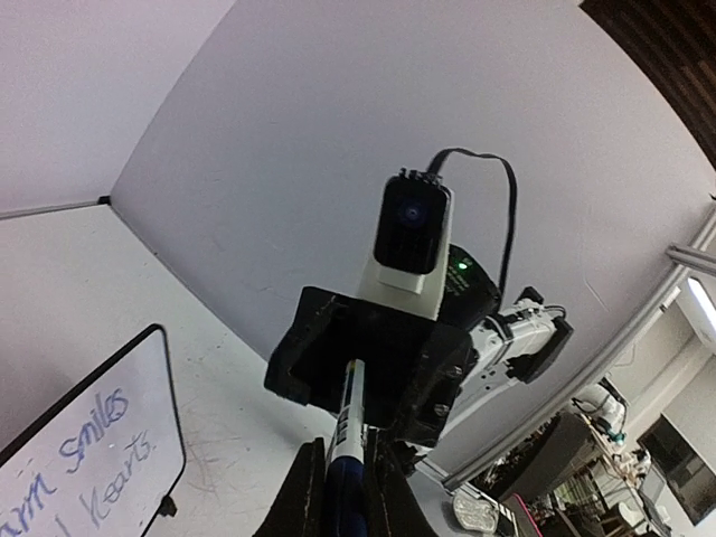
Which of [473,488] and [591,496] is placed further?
[591,496]

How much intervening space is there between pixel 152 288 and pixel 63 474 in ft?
1.76

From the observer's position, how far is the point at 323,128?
68.4 cm

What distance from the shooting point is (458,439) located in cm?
73.8

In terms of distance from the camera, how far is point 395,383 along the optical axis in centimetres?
21.3

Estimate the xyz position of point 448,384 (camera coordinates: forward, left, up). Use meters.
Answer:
(0.195, -0.054, -0.066)

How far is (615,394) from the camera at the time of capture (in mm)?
1615

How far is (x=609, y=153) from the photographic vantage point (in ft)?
1.94

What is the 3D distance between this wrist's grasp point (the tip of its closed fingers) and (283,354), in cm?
7.2

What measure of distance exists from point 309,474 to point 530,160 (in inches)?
27.09

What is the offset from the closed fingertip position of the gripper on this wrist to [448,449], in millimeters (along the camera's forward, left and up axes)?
(653, -218, -358)

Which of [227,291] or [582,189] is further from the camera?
[227,291]

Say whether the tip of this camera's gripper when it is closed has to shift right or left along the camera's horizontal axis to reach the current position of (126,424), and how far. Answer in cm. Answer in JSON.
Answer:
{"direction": "left", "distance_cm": 20.0}

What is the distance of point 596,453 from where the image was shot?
84.66 inches

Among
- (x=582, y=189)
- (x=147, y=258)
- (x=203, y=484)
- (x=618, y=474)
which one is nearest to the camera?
(x=203, y=484)

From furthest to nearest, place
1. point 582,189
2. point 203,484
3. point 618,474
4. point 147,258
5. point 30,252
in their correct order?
point 618,474 → point 147,258 → point 582,189 → point 30,252 → point 203,484

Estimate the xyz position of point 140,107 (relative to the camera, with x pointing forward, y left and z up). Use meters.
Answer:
(0.676, 0.438, 0.324)

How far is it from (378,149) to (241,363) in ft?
1.57

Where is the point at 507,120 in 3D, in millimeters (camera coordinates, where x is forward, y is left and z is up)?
(619, -289, 257)

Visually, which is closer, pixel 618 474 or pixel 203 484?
pixel 203 484

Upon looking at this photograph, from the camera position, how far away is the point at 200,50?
69.1 cm

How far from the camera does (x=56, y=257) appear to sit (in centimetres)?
52.8

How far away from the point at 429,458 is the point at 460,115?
0.71 meters

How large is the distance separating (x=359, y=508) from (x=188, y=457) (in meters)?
0.49

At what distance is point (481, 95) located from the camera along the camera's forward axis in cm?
61.9

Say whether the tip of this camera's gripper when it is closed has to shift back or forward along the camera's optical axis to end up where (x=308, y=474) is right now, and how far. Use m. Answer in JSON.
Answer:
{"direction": "back", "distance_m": 0.018}

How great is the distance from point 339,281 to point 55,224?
0.58m
